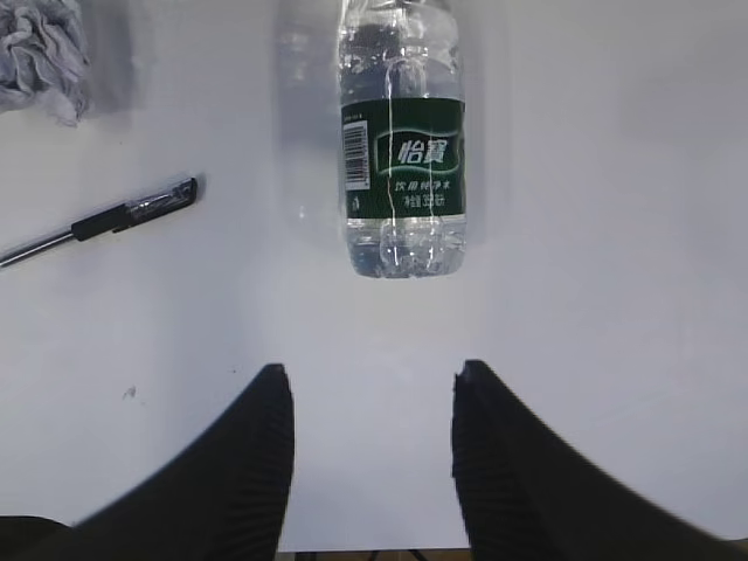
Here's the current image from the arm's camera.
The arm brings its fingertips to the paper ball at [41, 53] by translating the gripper 15.0 cm left, 4.9 cm up and 18.9 cm forward.
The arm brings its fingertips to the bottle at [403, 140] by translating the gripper 1.7 cm right, 1.5 cm up and 15.8 cm forward.
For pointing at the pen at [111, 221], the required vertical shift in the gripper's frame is down.
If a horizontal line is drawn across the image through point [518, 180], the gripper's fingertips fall below it.
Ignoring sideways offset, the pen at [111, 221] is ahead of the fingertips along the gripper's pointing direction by 18.9 cm.
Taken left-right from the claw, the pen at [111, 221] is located 13.4 cm left.
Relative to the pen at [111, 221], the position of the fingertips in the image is lower.
